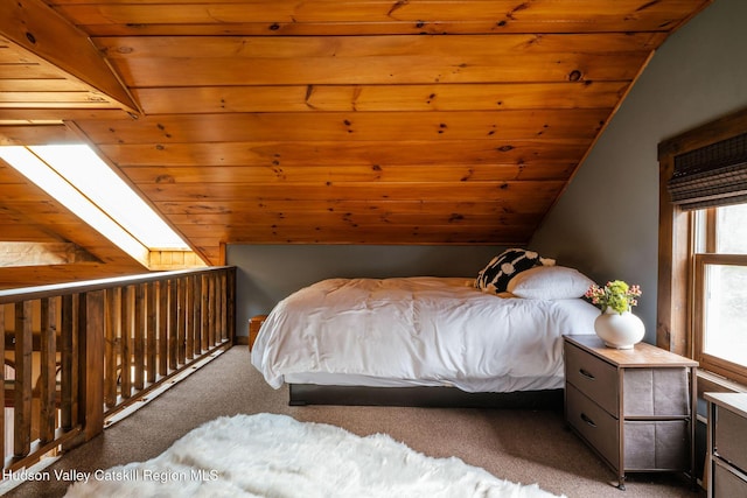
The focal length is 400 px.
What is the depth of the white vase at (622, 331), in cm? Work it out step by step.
Endpoints: (594, 328), (645, 328)
Physical size: about 23.2 cm
Size in the image = 645 - 594 = 51 px
Depth = focal length * physical size / size in the image = 400 * 23.2 / 51 = 182.0 cm
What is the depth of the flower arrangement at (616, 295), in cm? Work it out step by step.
Endpoints: (585, 292), (638, 298)
Physical size: about 25.1 cm
Size in the image = sqrt((638 - 585)^2 + (298 - 292)^2) = 53 px
Depth = focal length * physical size / size in the image = 400 * 25.1 / 53 = 189.4 cm
